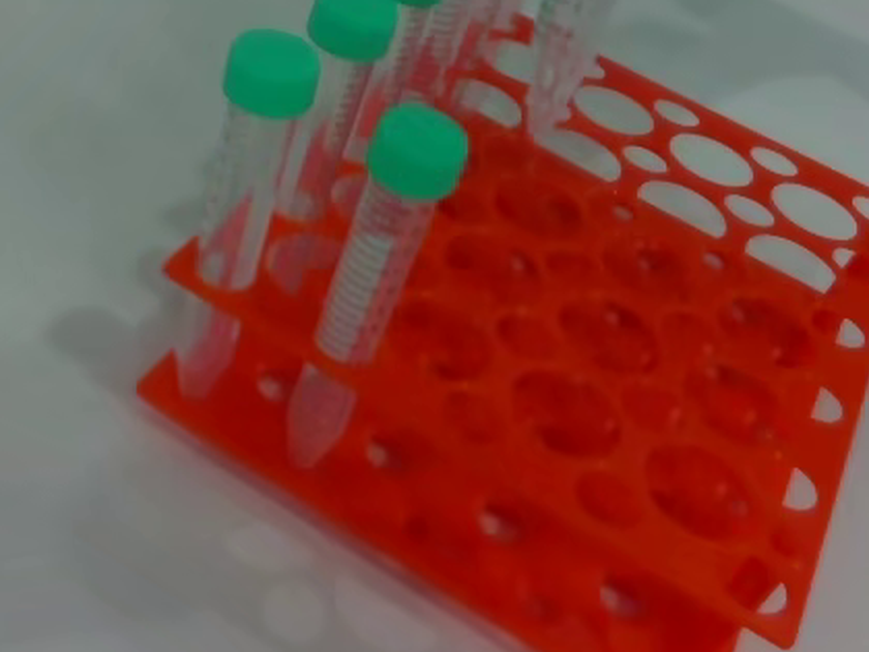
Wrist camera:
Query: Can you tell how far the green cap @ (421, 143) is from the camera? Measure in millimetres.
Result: 263 mm
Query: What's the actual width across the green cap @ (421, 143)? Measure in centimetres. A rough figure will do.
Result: 2 cm
